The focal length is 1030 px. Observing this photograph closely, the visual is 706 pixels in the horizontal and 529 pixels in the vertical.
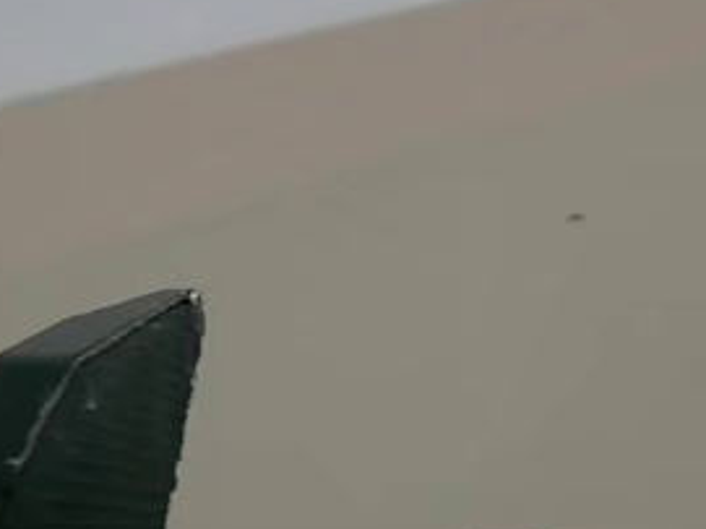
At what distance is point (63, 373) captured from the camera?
76 mm

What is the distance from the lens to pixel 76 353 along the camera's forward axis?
3.10 inches

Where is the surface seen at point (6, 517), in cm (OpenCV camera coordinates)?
(-2.1, 1.6, 6.6)

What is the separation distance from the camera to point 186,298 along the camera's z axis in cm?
10.2

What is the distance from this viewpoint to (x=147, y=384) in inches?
3.56

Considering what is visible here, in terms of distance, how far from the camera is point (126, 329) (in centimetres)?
8.7

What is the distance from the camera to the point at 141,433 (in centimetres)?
8.9

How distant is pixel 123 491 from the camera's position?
0.084m

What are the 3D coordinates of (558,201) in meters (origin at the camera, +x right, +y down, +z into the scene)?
(0.099, -0.030, 0.491)

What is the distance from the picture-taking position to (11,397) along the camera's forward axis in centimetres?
7.5

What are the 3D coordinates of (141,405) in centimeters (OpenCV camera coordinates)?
(-1.8, 1.2, 9.0)

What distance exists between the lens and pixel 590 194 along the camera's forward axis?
0.497m
